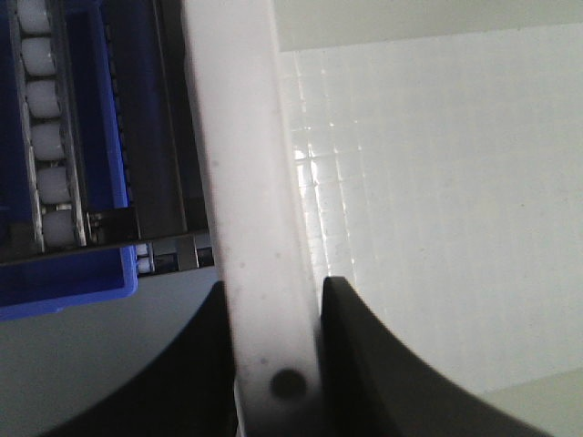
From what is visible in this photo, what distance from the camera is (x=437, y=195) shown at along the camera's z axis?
318mm

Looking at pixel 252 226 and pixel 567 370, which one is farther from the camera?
pixel 567 370

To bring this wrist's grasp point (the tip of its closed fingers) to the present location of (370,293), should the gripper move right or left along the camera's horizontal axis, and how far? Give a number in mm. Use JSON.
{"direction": "right", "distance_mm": 61}

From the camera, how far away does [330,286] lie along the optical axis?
0.369 ft

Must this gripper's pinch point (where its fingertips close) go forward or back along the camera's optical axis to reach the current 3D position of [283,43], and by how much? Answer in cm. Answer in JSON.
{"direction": "forward", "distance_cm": 16.0}

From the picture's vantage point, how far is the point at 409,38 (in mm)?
314

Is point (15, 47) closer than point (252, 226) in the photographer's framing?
No

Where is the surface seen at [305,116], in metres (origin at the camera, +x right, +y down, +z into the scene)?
(0.017, -0.055, 0.301)

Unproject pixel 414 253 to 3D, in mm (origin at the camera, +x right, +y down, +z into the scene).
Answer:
(93, 37, 316)

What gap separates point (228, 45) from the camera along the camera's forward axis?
0.094 metres

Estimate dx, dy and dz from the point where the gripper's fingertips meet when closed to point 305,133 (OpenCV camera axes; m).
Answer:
(0.017, -0.074, 0.179)

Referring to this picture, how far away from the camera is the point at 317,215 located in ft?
0.986

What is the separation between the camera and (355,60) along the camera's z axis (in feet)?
1.009

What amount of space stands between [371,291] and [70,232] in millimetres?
236

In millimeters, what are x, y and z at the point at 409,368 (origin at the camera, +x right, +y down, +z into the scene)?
(22, 29, 78)

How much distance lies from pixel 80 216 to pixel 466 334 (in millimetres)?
303

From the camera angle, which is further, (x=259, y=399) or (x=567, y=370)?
(x=567, y=370)

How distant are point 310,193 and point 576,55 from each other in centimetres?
23.1

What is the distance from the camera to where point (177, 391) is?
7.1cm

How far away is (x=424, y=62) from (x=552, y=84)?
0.104 m

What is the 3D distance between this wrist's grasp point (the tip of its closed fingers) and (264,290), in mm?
35

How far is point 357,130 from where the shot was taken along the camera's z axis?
308 millimetres

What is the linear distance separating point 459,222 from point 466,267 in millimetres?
32

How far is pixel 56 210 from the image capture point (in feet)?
1.192
